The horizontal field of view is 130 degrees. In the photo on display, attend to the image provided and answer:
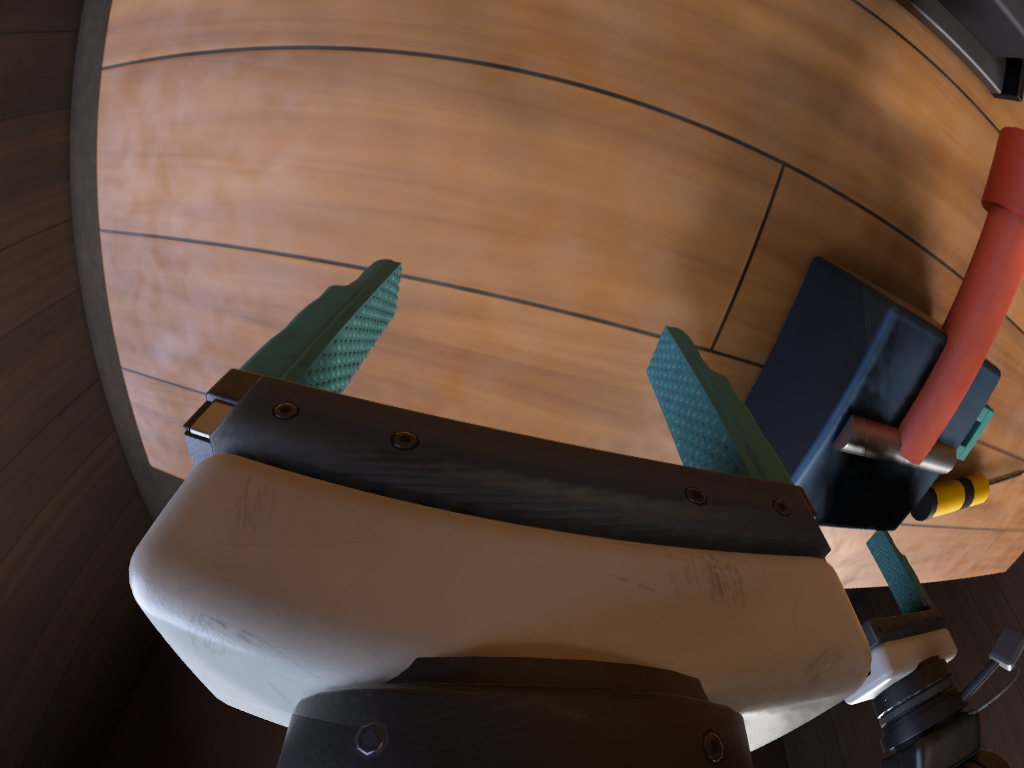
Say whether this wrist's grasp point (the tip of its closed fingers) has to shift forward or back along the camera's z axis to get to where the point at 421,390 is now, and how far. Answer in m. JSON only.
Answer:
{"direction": "forward", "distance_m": 0.095}

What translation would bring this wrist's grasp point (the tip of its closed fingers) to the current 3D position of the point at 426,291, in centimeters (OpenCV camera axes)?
(-5.5, -2.4, 6.1)

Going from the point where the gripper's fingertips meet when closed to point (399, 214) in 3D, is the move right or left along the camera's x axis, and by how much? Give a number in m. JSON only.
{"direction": "left", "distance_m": 0.067}

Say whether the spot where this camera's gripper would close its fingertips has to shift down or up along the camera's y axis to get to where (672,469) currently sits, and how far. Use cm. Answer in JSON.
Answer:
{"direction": "down", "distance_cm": 4.3}

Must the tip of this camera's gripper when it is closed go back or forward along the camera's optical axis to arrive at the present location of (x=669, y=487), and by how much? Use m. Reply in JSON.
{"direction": "back", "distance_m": 0.110}

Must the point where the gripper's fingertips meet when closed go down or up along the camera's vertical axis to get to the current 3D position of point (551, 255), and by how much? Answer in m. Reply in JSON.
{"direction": "up", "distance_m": 0.041}

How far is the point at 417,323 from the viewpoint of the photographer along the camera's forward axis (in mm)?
255

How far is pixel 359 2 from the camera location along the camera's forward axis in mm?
161

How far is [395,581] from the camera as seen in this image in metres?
0.047

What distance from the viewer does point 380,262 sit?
0.166 meters

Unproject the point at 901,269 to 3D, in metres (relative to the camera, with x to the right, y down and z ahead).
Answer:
(0.258, -0.076, 0.214)

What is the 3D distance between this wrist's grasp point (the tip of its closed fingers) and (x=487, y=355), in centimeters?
8.4

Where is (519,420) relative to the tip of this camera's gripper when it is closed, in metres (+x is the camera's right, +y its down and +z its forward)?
(-0.003, 0.050, 0.104)

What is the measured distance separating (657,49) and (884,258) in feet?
0.629

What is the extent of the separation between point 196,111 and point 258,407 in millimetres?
248

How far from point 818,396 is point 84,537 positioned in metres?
2.108

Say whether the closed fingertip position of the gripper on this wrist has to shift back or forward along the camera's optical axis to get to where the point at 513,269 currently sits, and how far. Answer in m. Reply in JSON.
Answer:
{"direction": "forward", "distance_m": 0.053}

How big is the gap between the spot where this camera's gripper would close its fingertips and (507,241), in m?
0.066

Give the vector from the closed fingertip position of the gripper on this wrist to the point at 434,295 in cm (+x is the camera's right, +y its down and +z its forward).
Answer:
(-5.1, -2.2, 6.2)

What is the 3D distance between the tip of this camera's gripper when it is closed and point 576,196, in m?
0.079
